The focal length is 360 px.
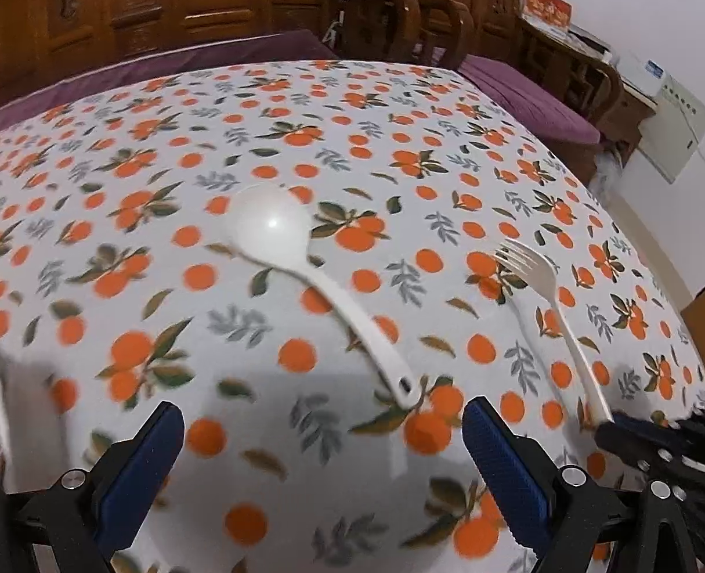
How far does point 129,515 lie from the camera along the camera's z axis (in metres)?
0.063

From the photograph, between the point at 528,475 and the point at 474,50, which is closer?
the point at 528,475

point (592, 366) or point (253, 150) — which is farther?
point (253, 150)

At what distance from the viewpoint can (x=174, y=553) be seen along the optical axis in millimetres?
119

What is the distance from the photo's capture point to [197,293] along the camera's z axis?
8.16 inches

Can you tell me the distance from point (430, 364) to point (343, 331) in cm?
5.6

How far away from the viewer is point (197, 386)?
0.567ft

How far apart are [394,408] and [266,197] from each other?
0.159 metres

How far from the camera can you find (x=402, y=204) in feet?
0.943

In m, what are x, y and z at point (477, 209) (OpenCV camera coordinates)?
(0.112, -0.069, 0.302)

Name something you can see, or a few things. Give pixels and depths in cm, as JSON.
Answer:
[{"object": "white plastic spoon", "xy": [318, 280], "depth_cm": 22.3}]

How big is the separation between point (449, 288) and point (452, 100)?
1.177ft

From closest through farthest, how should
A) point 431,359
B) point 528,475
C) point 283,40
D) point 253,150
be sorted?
point 528,475
point 431,359
point 253,150
point 283,40

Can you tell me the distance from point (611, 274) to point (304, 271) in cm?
30.4

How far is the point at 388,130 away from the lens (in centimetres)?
36.3

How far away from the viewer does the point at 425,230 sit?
0.272 meters

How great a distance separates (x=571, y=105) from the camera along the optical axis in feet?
3.211

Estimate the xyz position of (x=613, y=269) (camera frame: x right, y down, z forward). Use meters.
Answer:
(0.274, -0.021, 0.300)
